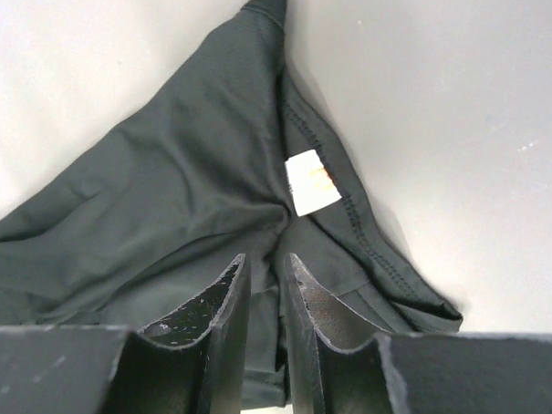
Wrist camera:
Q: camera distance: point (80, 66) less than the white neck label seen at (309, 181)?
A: No.
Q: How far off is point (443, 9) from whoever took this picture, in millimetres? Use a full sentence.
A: The camera sees point (443, 9) at a depth of 151 mm.
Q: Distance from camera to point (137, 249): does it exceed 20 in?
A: No.
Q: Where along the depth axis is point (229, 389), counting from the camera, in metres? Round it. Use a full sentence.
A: From the viewpoint of this photo, point (229, 389) is 0.08 m away.
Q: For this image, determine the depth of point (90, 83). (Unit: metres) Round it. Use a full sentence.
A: The distance from the camera to point (90, 83) is 0.23 m.
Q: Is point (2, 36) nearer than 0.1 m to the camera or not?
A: No.
